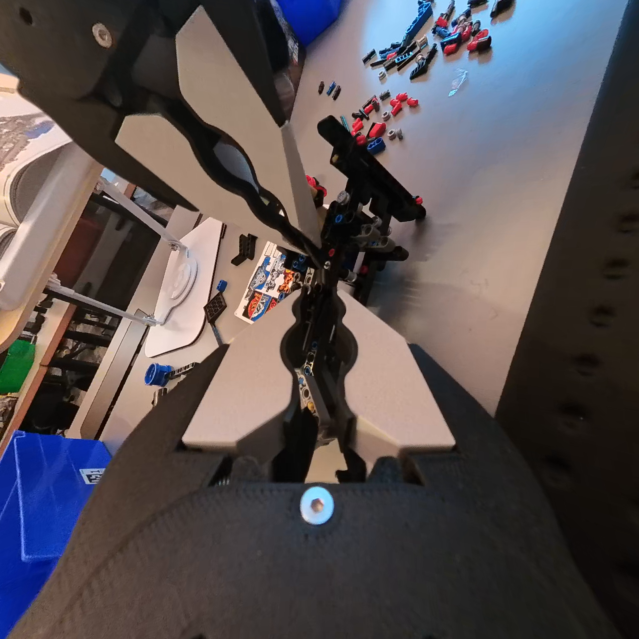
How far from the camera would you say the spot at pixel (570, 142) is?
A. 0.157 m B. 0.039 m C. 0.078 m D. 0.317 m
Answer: A
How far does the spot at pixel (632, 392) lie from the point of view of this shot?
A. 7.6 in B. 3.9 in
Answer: B
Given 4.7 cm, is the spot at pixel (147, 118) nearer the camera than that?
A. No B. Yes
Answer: A
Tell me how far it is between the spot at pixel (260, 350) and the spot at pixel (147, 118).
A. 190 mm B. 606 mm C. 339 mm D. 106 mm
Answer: D
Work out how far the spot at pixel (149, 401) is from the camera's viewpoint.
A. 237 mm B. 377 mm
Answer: B
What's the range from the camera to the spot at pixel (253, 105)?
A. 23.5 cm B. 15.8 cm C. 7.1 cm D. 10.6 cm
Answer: D
